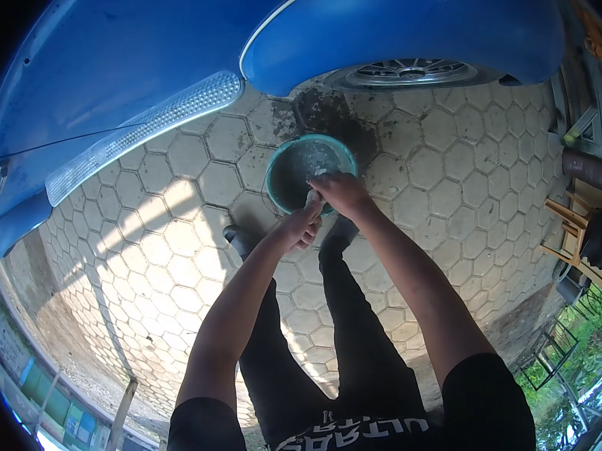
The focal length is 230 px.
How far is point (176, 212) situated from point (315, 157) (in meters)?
0.688

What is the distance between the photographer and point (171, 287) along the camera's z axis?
1.148 meters

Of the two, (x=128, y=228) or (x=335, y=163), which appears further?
(x=128, y=228)

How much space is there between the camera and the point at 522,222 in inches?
40.33

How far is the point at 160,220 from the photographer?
99.9 centimetres

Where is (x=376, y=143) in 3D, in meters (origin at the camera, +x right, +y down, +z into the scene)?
(0.312, -0.351, 0.897)

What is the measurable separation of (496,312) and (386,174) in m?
1.636

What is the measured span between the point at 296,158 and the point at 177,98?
49.5 centimetres

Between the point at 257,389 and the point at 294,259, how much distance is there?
2.255ft

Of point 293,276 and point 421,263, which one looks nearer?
point 421,263

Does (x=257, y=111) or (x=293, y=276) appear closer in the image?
(x=257, y=111)

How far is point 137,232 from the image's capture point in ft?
3.323

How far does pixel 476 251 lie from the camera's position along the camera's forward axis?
110.8 centimetres

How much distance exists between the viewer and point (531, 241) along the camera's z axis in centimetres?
107.1

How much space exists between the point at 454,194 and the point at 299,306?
3.346 feet

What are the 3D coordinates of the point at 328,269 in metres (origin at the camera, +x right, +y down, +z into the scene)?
(0.105, 0.172, 0.881)

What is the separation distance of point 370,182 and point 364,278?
1.638 ft

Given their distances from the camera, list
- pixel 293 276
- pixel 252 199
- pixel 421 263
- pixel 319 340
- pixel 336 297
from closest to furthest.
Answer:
1. pixel 421 263
2. pixel 336 297
3. pixel 252 199
4. pixel 293 276
5. pixel 319 340

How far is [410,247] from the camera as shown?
369mm

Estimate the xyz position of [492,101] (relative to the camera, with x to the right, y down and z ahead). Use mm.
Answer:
(973, -673, 755)

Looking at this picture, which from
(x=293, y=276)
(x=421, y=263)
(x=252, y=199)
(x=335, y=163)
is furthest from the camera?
(x=293, y=276)

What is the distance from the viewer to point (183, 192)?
949 millimetres

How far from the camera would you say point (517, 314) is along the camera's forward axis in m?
1.433
